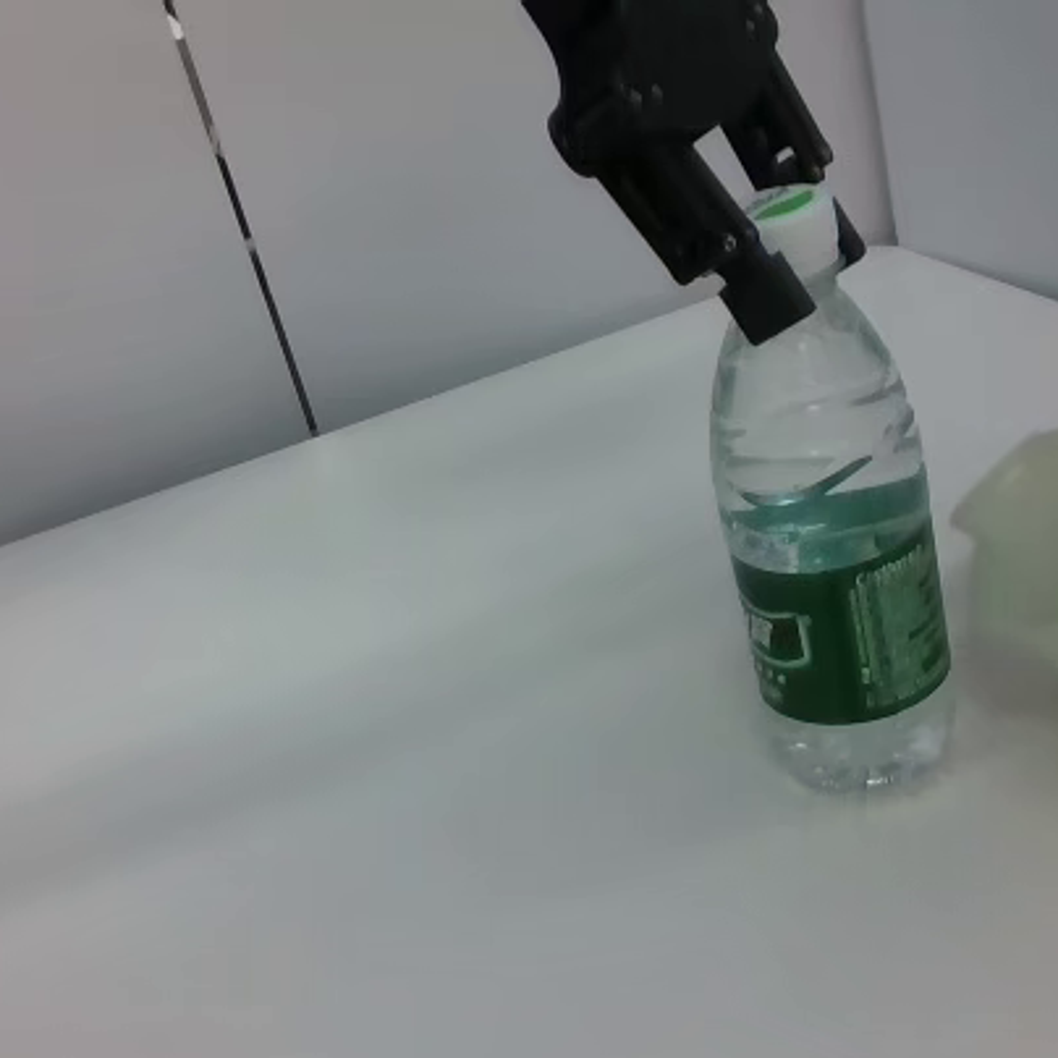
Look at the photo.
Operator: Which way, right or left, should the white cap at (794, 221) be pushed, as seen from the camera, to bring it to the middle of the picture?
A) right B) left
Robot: B)
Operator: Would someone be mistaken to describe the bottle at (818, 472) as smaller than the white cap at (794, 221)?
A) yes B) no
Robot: A)
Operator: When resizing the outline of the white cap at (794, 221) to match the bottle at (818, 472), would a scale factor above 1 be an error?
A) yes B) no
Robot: B)
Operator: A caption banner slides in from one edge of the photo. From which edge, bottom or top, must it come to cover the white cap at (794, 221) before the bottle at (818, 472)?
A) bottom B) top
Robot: B)
